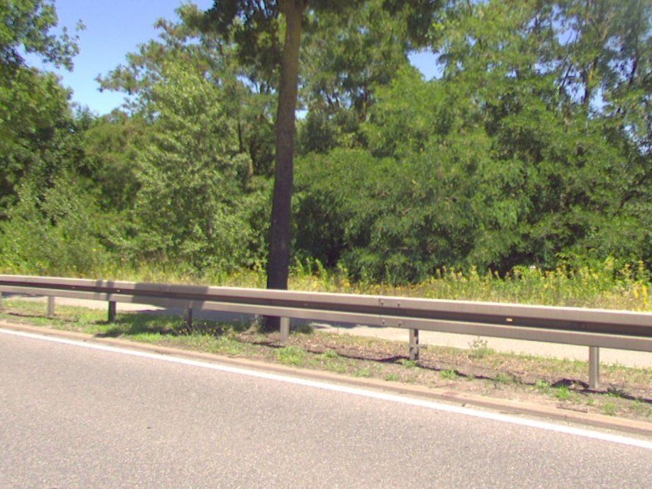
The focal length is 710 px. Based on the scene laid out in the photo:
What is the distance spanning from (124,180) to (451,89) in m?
21.0

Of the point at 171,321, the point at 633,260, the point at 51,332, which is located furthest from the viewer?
the point at 633,260

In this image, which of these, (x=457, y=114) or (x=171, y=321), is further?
(x=457, y=114)

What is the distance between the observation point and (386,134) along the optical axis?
2058 cm

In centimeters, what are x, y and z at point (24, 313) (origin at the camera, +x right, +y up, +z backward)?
(-377, -83, -925)

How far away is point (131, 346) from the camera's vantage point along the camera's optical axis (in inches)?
376

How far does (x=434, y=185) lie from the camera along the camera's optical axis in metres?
17.7

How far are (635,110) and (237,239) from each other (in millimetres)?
12608

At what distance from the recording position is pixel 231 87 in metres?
28.5

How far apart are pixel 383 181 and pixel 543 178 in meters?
4.28

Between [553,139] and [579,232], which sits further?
[579,232]

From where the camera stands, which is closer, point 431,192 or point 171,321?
point 171,321

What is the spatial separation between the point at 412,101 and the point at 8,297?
14.4 m

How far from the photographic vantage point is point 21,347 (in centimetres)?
989

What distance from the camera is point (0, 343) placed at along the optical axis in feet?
31.3

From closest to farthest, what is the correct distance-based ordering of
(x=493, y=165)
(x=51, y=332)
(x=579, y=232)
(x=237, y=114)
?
(x=51, y=332) → (x=493, y=165) → (x=579, y=232) → (x=237, y=114)

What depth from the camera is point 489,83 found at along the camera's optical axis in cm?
2005

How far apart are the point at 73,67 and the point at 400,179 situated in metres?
8.56

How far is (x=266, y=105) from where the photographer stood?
2864cm

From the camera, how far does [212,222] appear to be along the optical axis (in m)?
26.0

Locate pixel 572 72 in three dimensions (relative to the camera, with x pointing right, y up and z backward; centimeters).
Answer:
(867, 588, -2422)

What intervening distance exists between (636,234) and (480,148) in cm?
469

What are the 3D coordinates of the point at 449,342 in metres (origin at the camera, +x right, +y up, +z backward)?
(1.66, -1.27, -9.39)
